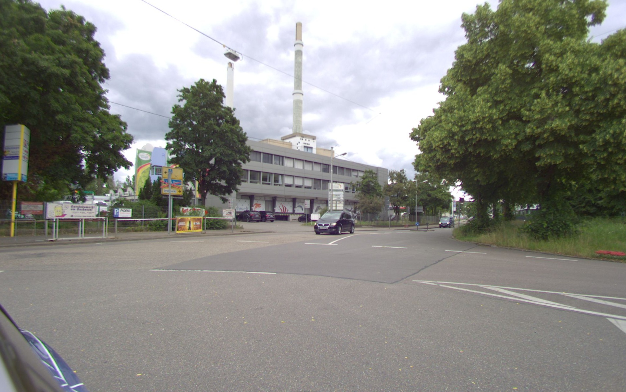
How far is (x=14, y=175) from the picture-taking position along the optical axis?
49.0 feet

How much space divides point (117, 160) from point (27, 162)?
161 inches

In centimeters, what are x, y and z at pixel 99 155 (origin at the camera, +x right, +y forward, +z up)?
(-1263, 1967, 228)

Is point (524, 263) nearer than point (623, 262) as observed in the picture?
Yes

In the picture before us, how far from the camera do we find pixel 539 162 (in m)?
16.3

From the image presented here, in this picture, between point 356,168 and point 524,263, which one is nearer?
point 524,263

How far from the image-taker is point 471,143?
15639 mm

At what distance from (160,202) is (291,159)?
37.4 metres

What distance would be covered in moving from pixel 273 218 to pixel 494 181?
110ft

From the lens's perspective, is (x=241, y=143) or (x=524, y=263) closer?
(x=524, y=263)

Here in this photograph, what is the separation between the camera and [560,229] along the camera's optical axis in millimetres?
15512

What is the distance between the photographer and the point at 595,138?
1304 cm

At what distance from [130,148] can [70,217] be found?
4.82 metres

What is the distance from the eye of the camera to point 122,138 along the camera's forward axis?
1882 centimetres

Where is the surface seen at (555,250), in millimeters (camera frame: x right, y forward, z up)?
(10544, 13846, -2288)

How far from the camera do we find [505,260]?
409 inches

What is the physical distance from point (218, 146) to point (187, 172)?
291 centimetres

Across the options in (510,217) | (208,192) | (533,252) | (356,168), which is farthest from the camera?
(356,168)

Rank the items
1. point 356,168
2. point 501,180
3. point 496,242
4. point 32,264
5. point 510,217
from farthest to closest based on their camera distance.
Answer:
1. point 356,168
2. point 510,217
3. point 501,180
4. point 496,242
5. point 32,264

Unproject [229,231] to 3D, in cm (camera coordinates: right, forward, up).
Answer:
(-606, 2492, -270)

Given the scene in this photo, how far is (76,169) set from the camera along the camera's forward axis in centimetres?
1870

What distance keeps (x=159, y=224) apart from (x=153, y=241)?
19.0 ft

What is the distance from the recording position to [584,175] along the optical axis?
15.6m
